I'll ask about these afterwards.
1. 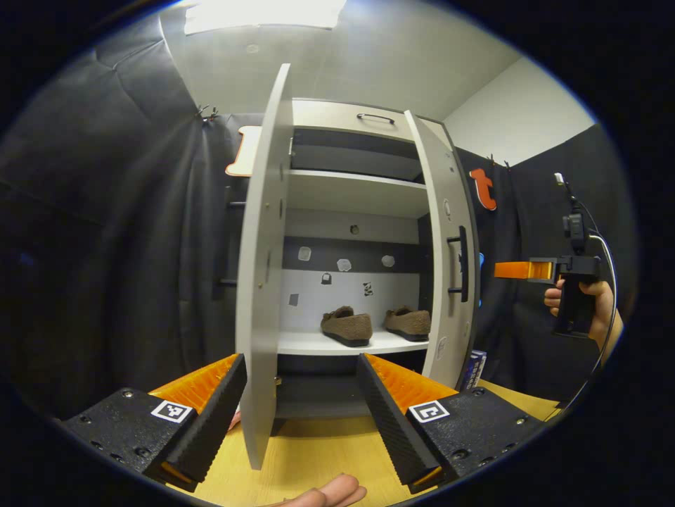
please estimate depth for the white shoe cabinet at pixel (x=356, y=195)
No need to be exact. 625mm.
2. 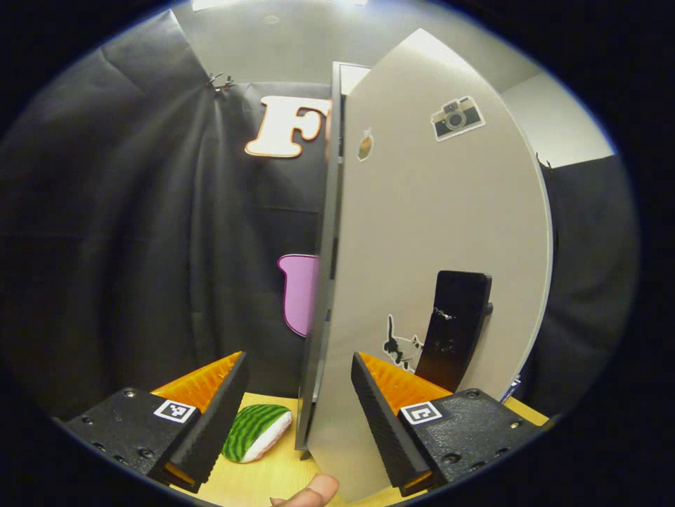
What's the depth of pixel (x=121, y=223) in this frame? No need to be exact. 287mm.
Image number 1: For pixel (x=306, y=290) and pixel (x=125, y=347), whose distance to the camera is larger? Pixel (x=306, y=290).
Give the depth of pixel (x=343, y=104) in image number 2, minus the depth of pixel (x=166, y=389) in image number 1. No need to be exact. 257mm.
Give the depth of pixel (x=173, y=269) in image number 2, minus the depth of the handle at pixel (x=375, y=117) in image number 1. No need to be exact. -90mm.
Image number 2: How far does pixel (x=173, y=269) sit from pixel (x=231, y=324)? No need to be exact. 272mm.
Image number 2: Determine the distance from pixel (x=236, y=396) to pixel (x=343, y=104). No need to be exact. 462mm.
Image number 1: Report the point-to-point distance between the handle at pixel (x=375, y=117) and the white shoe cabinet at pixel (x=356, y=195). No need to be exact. 289mm.
